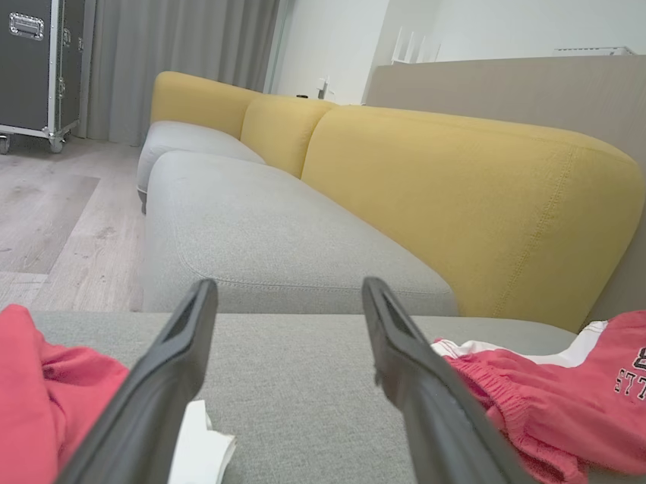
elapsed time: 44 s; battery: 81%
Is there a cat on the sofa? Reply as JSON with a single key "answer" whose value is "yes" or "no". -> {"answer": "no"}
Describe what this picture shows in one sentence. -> A two-fingered gripper is held over a grey seat with red clothing on both sides, in front of a long sofa with grey cushions and a yellow back.
is point x=181, y=221 further away than 50 inches from cam
Reply YES or NO. -> NO
Between point x=326, y=7 and the yellow backrest @ x=469, y=199, which is further from where the shot was taken? -> point x=326, y=7
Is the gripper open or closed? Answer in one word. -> Open
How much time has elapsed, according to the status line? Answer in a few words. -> 44 seconds
